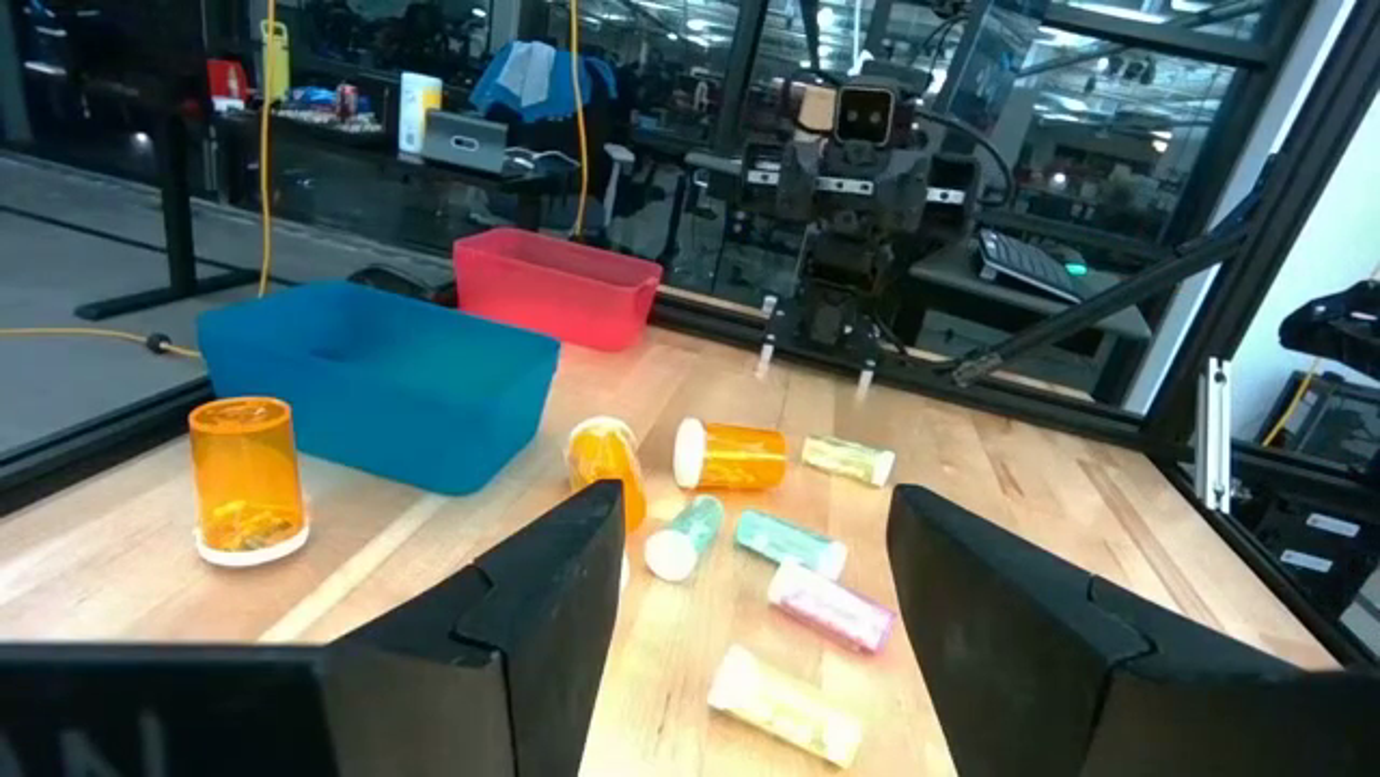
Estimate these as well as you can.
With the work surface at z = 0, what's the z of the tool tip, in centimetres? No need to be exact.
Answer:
18
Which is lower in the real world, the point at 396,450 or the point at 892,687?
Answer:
point at 892,687
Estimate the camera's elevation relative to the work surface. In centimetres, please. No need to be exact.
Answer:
23
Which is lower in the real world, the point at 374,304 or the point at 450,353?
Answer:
point at 450,353
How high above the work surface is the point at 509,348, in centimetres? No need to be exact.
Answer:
6
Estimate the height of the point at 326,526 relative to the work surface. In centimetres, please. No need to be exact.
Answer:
0
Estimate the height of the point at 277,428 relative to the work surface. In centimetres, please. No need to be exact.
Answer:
6
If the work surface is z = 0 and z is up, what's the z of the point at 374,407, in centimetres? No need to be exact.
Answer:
5
